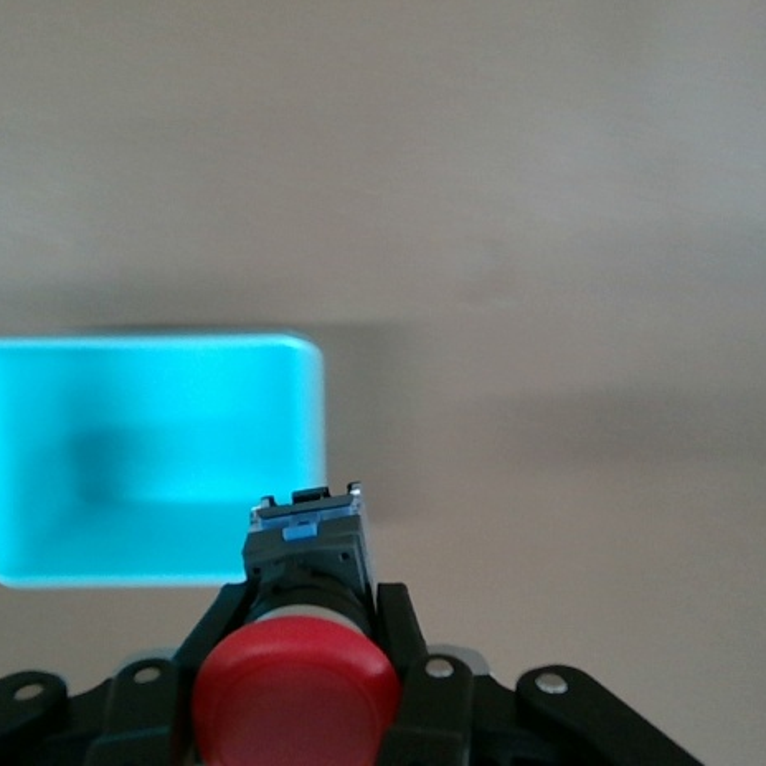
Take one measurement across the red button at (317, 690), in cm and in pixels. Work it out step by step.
True size ≈ 3.7 cm
Endpoints: (193, 690), (400, 690)
Apparent size = 400 − 193 = 207 px
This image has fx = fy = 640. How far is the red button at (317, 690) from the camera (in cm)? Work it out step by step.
Depth = focal length × true size / apparent size = 640 × 3.7 / 207 = 11.4 cm
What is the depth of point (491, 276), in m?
0.32
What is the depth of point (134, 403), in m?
0.33
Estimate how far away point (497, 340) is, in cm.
32.9
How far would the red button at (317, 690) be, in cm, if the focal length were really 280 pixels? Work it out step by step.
Depth = focal length × true size / apparent size = 280 × 3.7 / 207 = 5.0 cm
